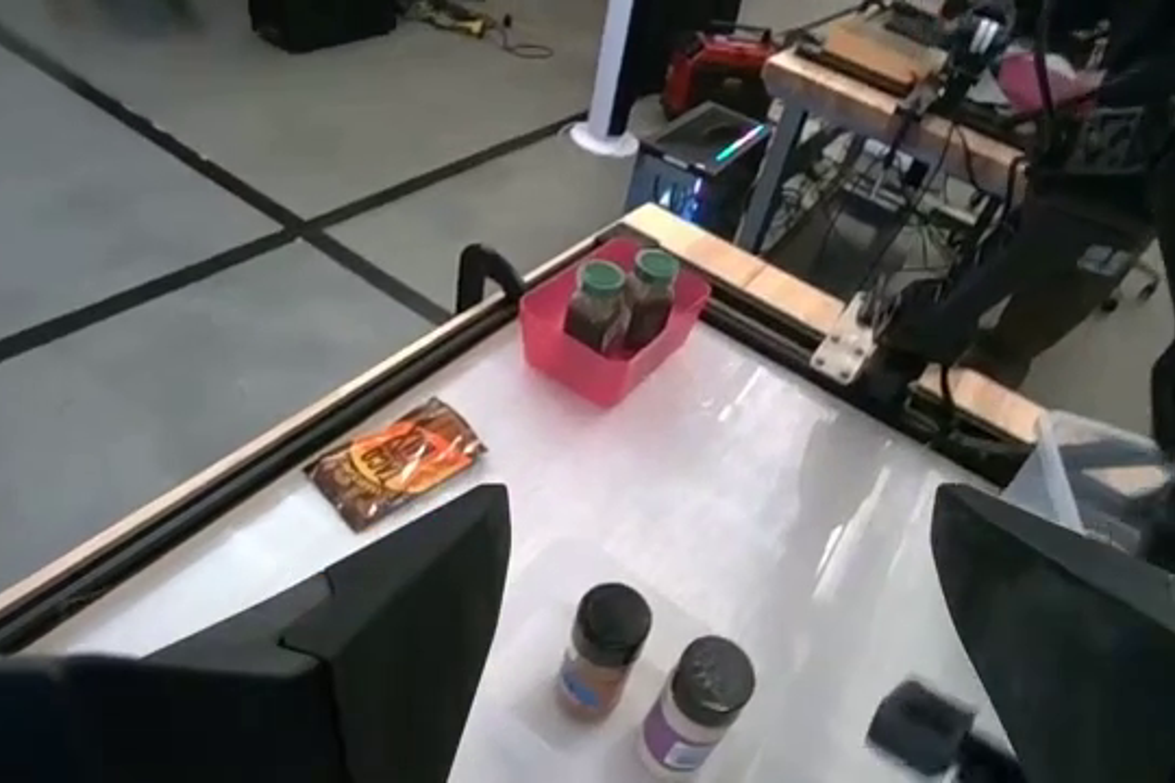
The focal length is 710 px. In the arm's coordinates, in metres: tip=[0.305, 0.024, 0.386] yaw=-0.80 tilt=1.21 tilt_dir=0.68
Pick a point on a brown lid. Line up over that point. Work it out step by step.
Brown lid: at (605, 649)
Spot straight below the gripper: below the image
Offset right in the image ≈ 0.021 m
Offset up in the image ≈ 0.137 m
Image right, in the arm's axes = (cos(yaw), sin(yaw)) = (cos(-0.80), sin(-0.80)) = (0.697, -0.717)
Image up, in the arm's axes = (-sin(yaw), cos(yaw)) = (0.717, 0.697)
Move = offset right * image right + offset up * image up = 0.021 * (0.697, -0.717) + 0.137 * (0.717, 0.697) = (0.113, 0.080) m
Target = tip + move = (0.305, 0.024) + (0.113, 0.080) = (0.418, 0.104) m
Length of the move = sqrt(0.113^2 + 0.080^2) = 0.138 m
Lined up to begin with (within 0.02 m)? 0.138 >= 0.02, so no
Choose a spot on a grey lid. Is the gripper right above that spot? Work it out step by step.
Grey lid: at (695, 701)
Spot straight below the gripper: below the image
Offset right in the image ≈ 0.071 m
Offset up in the image ≈ 0.109 m
Image right, in the arm's axes = (cos(yaw), sin(yaw)) = (cos(-0.80), sin(-0.80)) = (0.697, -0.717)
Image up, in the arm's axes = (-sin(yaw), cos(yaw)) = (0.717, 0.697)
Move = offset right * image right + offset up * image up = 0.071 * (0.697, -0.717) + 0.109 * (0.717, 0.697) = (0.128, 0.025) m
Target = tip + move = (0.305, 0.024) + (0.128, 0.025) = (0.433, 0.049) m
Length of the move = sqrt(0.128^2 + 0.025^2) = 0.130 m
Lined up (within 0.02 m)? 0.130 >= 0.02, so no
